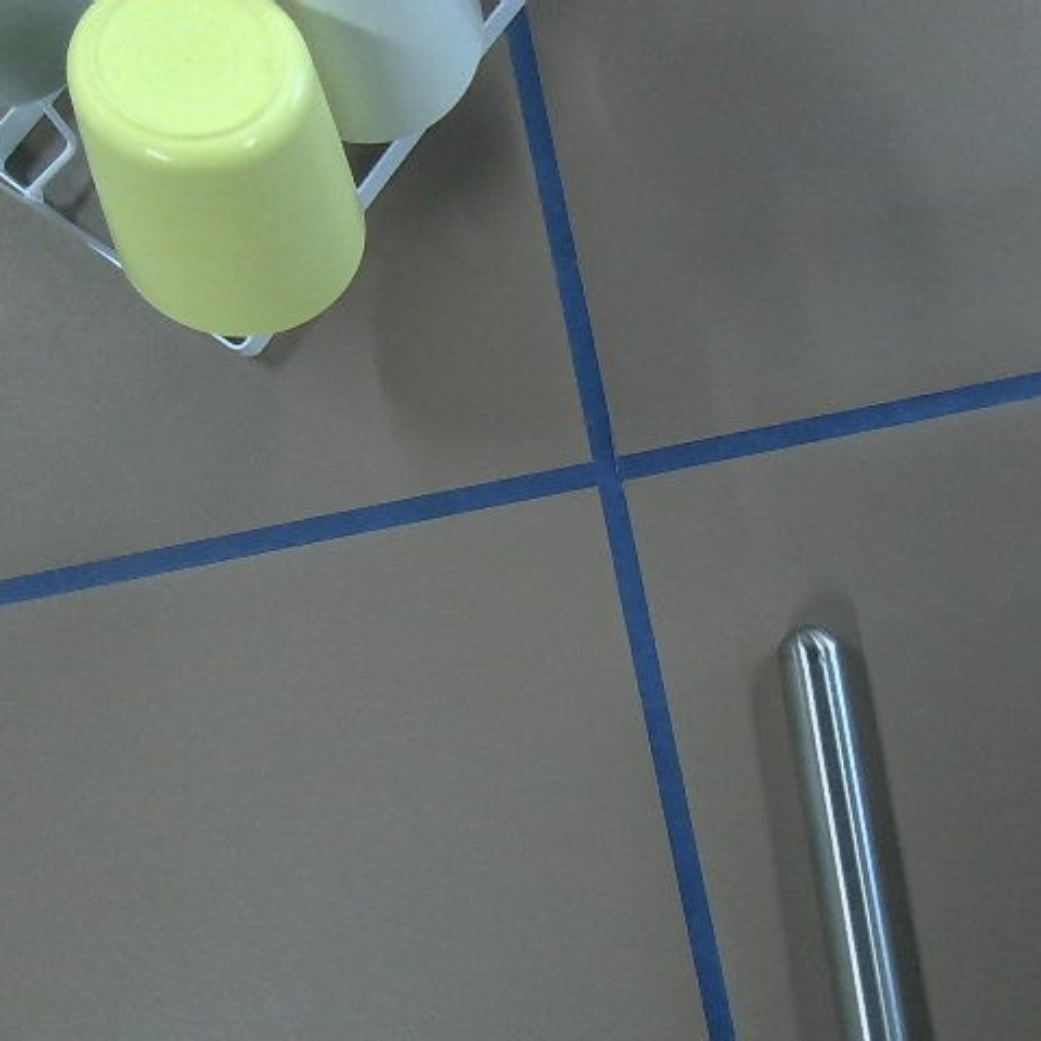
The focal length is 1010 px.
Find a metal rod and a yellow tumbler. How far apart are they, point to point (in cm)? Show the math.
Metal rod: pixel (814, 671), depth ≈ 37.6 cm
Yellow tumbler: pixel (207, 129), depth ≈ 24.3 cm
Offset in the image plane ≈ 22.7 cm
Depth offset = 37.6 − 24.3 = 13.3 cm
Total distance = √(offset in the image plane² + depth offset²) = √(22.7² + 13.3²) = 26.3 cm
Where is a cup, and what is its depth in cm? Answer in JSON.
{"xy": [395, 59], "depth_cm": 28.9}
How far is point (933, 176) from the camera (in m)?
0.402
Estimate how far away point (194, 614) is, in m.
0.391
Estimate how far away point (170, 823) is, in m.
0.387
